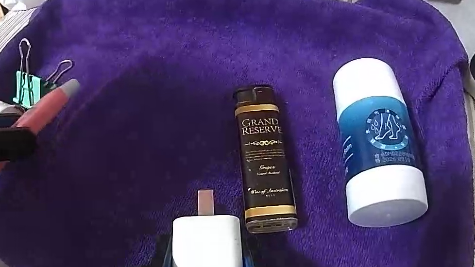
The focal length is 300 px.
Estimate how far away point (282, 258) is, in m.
0.12
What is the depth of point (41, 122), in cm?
15.7
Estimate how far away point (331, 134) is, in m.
0.15
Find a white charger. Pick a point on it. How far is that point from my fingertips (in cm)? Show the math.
Where the fingertips would meet: at (211, 252), depth ≈ 12.9 cm
White charger: at (208, 258), depth ≈ 10.3 cm
Forward = object depth - fingertip depth = 10.3 - 12.9 = -2.6 cm
Right of the fingertips ≈ -0.1 cm
Down from the fingertips ≈ -0.5 cm
Distance = sqrt(forward^2 + right^2 + down^2) = sqrt((-2.6)^2 + (-0.1)^2 + (-0.5)^2) = 2.6 cm
